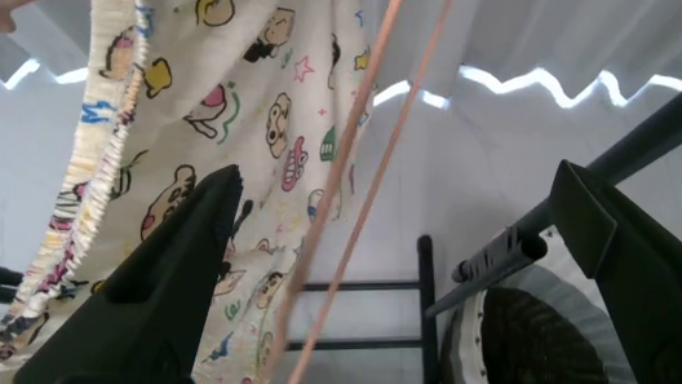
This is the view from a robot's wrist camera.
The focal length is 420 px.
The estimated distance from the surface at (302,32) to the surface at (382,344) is 95.2 centimetres.
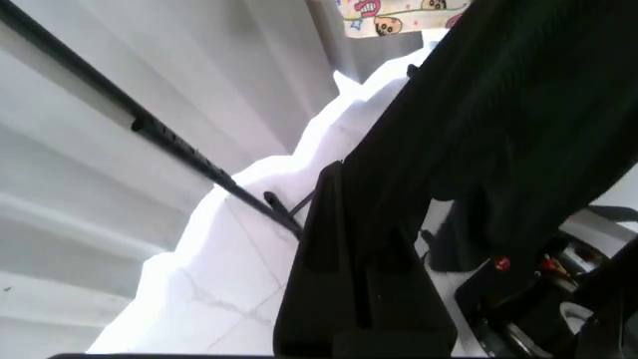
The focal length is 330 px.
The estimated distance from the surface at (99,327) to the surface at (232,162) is 78.3 centimetres.
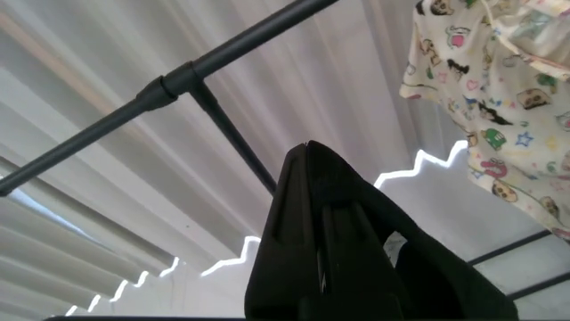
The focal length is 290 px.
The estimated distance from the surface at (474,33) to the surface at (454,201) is 98.8 centimetres.
